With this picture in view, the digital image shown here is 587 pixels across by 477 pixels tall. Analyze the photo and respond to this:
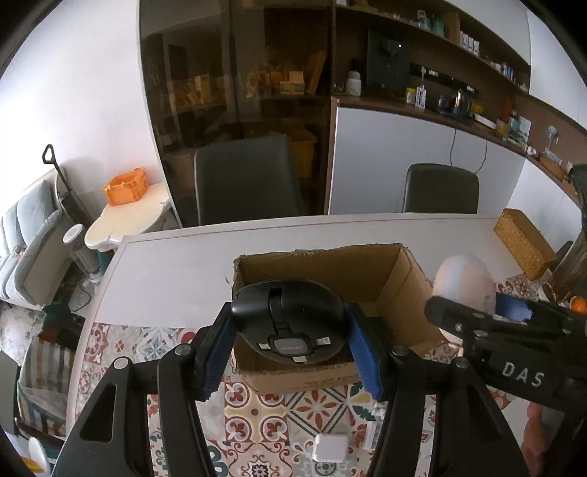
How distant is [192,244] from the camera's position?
518 mm

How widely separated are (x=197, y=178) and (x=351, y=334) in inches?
32.35

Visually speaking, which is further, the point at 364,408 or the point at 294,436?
the point at 364,408

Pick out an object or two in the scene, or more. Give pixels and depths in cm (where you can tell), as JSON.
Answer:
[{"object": "light", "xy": [464, 278], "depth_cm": 11.7}, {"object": "white square adapter", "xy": [330, 447]}, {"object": "black computer mouse", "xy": [289, 323], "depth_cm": 9.6}, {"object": "open cardboard box", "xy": [323, 264], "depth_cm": 30.1}]

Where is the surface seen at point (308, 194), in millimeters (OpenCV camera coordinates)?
(96, -309, 1235)

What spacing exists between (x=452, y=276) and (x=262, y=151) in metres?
0.780

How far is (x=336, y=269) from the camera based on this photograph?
1.021 feet

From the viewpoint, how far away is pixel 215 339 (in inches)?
3.18

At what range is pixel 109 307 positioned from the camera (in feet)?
1.236

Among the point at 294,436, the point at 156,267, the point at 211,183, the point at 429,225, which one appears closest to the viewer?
the point at 294,436

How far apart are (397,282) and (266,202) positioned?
63.0 centimetres

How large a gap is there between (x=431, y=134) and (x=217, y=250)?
1.063 metres

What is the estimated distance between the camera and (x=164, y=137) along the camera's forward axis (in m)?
0.878

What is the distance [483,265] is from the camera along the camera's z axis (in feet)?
0.407

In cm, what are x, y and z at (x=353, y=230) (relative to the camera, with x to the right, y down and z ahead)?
(15.5, -4.7, 54.9)

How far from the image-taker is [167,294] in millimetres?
412

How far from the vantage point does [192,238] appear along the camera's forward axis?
535 mm

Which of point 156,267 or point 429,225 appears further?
point 429,225
